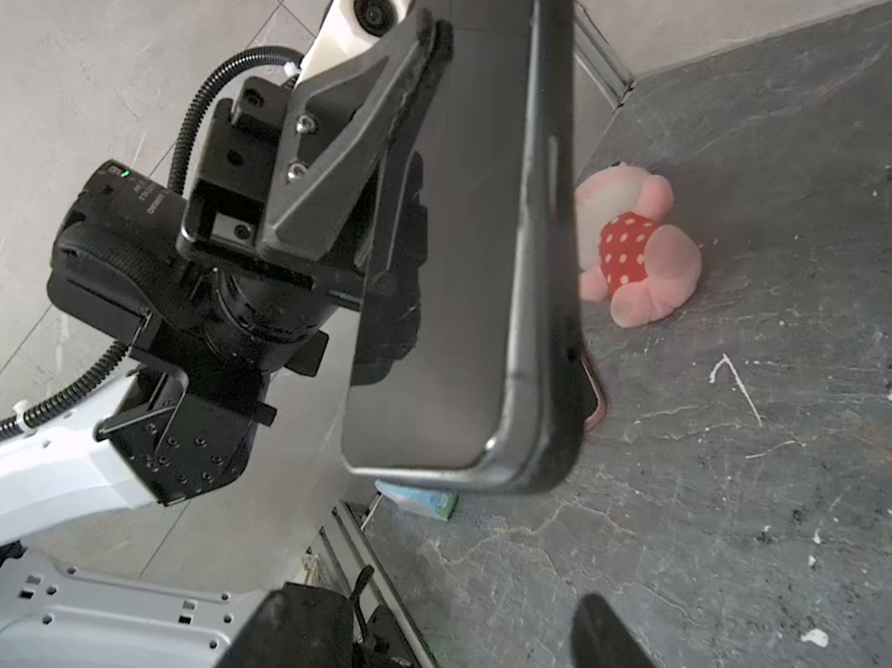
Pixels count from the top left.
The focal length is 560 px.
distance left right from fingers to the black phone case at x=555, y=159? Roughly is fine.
Right 2 cm.
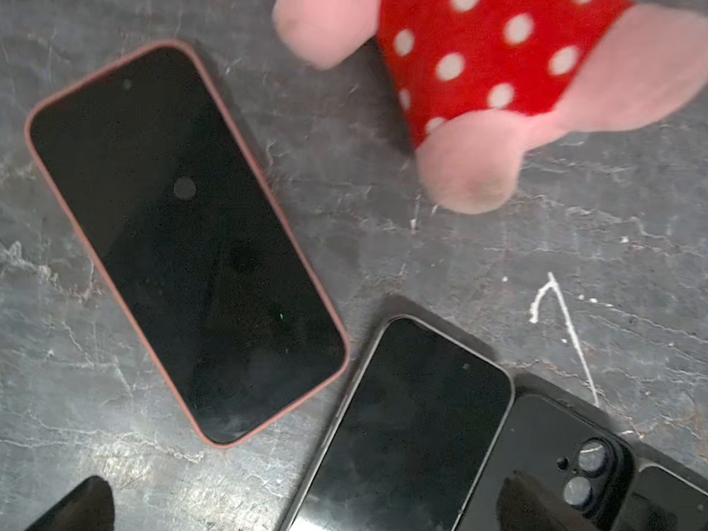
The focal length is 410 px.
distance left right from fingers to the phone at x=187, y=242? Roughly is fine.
Left 5 cm.
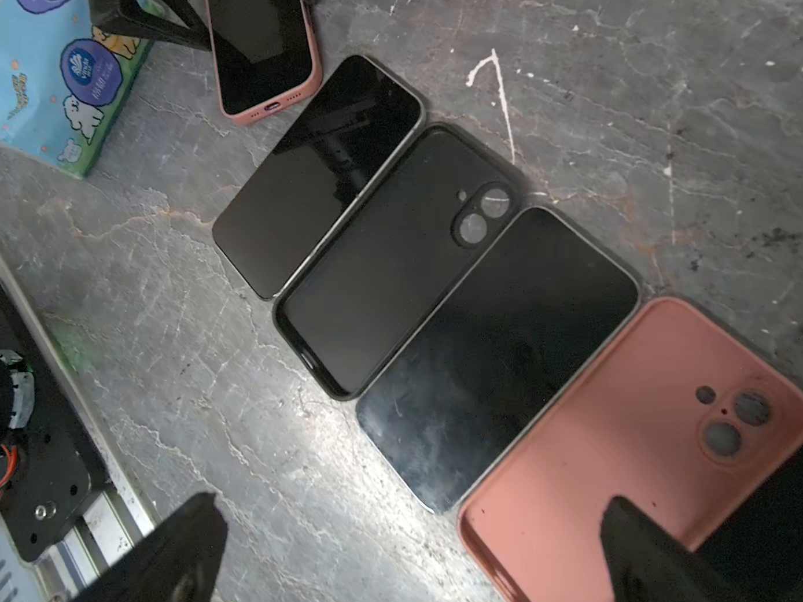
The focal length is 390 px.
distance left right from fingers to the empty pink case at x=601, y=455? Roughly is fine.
Right 9 cm.
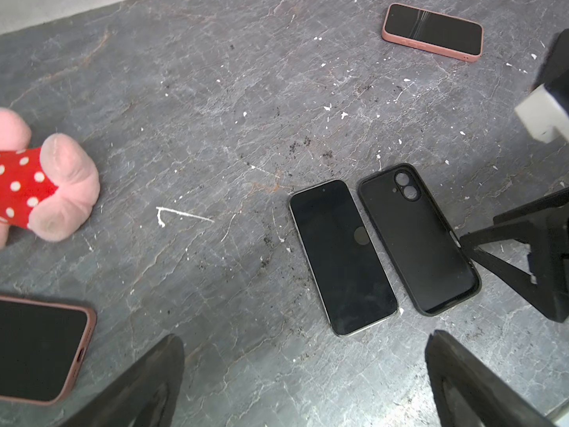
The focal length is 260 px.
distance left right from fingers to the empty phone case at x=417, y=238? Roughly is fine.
Right 12 cm.
